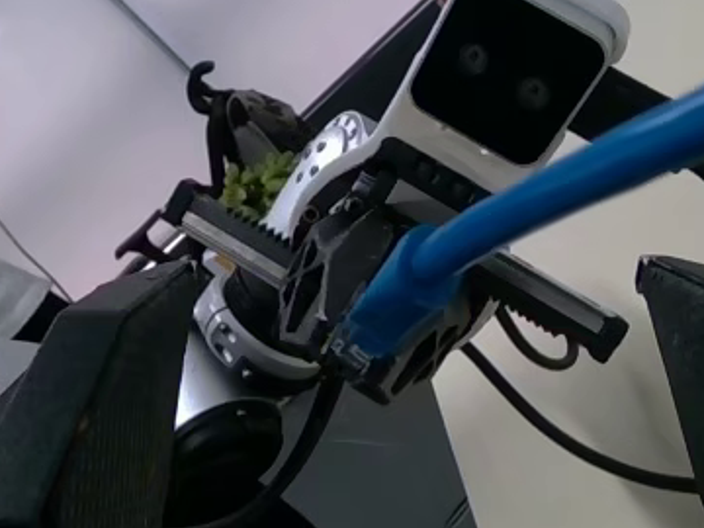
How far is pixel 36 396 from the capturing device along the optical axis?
0.221 feet

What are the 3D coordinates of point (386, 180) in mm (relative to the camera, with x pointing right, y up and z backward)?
(9, 21, -197)

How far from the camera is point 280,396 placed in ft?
1.121

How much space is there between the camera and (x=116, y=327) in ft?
0.253

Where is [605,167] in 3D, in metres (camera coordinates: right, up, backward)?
(0.024, 0.009, -0.072)

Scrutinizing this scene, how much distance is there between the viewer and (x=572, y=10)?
7.30 inches

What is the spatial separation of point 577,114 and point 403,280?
120 mm

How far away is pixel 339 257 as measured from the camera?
0.169 metres

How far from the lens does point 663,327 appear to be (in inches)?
3.91

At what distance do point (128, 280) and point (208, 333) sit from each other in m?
0.243

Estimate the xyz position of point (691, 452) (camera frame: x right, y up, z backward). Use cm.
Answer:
(3.9, -2.2, -9.1)

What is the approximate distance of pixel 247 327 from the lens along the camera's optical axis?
323 millimetres

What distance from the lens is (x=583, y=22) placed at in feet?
0.604

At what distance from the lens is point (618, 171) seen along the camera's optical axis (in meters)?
0.072
